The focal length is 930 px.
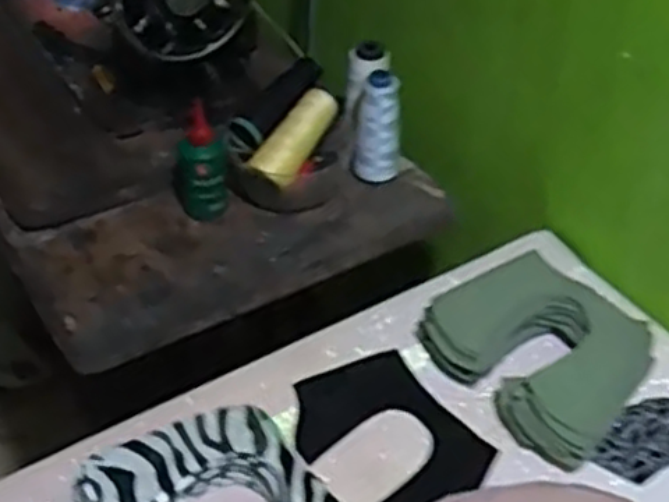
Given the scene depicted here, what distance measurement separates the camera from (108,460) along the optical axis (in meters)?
0.630

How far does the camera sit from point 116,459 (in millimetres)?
632

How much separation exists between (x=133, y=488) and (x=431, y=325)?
25.3cm

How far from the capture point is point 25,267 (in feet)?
2.754

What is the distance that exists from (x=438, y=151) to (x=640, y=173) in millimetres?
244

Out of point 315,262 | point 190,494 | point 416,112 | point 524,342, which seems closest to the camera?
point 190,494

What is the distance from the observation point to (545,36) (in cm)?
76.5

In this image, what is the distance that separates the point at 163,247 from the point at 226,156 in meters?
0.101

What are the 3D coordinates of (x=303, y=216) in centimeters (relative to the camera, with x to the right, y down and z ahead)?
(-2.9, -3.3, 89.4)

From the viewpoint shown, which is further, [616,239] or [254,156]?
[254,156]

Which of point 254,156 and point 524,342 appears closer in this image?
point 524,342

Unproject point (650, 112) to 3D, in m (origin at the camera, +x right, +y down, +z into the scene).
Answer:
(0.248, -0.109, 0.709)

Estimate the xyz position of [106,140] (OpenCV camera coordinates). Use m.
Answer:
(-0.225, -0.110, 0.939)

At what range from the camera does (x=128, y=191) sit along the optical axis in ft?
2.946

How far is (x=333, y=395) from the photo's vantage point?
0.709 metres

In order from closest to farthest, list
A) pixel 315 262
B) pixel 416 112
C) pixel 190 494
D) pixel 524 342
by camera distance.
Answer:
1. pixel 190 494
2. pixel 524 342
3. pixel 315 262
4. pixel 416 112

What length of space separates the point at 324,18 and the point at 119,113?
0.248 metres

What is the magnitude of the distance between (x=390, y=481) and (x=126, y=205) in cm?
38.7

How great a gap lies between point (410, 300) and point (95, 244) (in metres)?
0.287

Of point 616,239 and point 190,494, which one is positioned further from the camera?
point 616,239

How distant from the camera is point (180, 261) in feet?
2.757

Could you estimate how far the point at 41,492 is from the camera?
24.82 inches

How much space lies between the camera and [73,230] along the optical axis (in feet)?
2.858
